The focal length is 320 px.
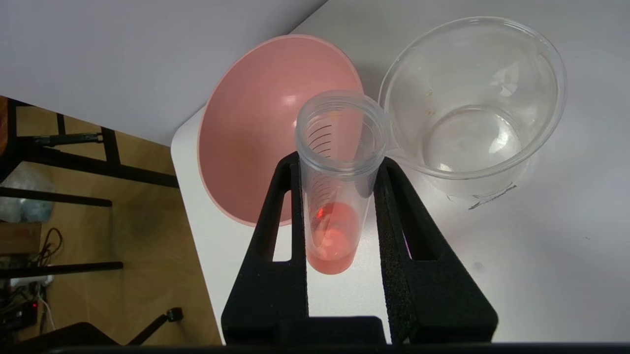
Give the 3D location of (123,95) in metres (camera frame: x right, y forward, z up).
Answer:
(-0.198, 0.330, 0.083)

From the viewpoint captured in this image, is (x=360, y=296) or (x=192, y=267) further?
(x=192, y=267)

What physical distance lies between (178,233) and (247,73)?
1.328 m

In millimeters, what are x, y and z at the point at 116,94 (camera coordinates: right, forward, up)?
(-202, 325, 83)

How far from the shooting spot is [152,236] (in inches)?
59.38

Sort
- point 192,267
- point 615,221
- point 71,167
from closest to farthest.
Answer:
1. point 615,221
2. point 71,167
3. point 192,267

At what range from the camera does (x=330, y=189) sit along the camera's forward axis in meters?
0.112

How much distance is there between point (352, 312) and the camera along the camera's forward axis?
26.2 cm

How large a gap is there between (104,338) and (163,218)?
58.5 centimetres

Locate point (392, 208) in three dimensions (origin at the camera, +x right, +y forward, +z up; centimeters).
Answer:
(2.4, 9.7, -1.0)

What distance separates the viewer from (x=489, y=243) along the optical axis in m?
0.223

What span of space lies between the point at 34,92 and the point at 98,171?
0.682 m

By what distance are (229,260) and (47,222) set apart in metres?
2.336

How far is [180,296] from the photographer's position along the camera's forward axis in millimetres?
1355

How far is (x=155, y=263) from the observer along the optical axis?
4.813ft

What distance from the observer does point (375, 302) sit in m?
0.254

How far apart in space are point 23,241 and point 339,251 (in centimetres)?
262.8

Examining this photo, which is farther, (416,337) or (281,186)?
(281,186)

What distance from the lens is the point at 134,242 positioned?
1.568 m

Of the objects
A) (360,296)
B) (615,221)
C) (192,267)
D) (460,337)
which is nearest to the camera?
(460,337)

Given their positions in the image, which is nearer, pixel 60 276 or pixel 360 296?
pixel 360 296

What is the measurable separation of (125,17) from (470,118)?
0.294 meters

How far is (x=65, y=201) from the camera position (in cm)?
158.1
